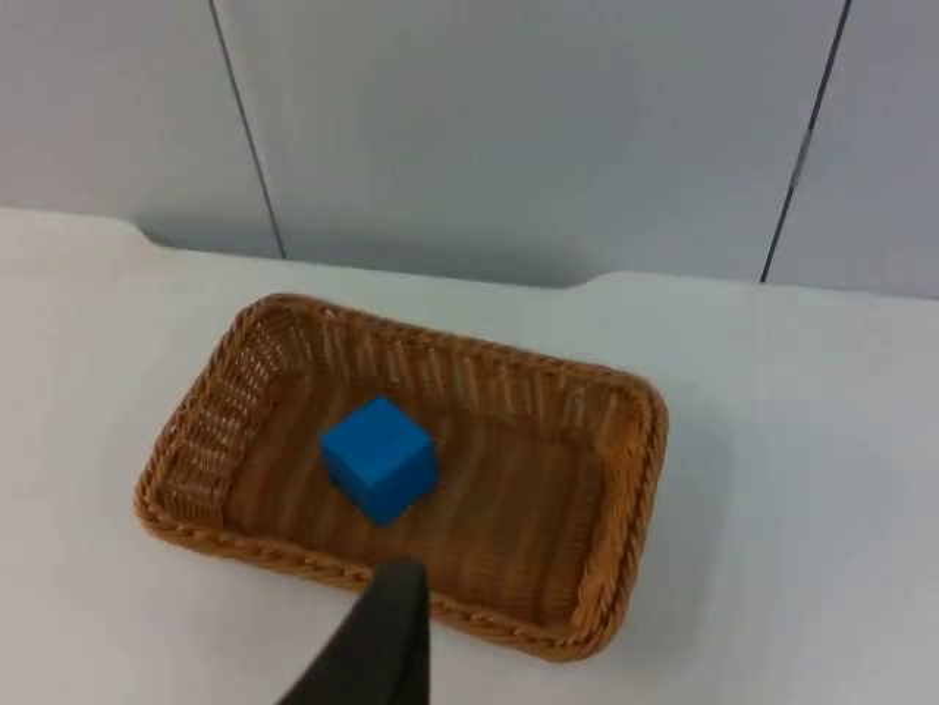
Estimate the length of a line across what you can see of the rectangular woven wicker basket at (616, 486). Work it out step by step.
Real size ≈ 30.3 cm
Edge pixels: (187, 392), (645, 534)
Apparent size = √((645 - 187)² + (534 - 392)²) = 480 px
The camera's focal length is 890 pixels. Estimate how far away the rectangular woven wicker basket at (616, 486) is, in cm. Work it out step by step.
Distance = focal length × real size / apparent size = 890 × 30.3 / 480 = 56.2 cm
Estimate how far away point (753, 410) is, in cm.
63.2
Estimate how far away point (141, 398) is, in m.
0.66
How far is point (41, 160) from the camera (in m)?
0.75
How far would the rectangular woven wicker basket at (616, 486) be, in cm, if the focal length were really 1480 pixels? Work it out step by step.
Distance = focal length × real size / apparent size = 1480 × 30.3 / 480 = 93.4 cm
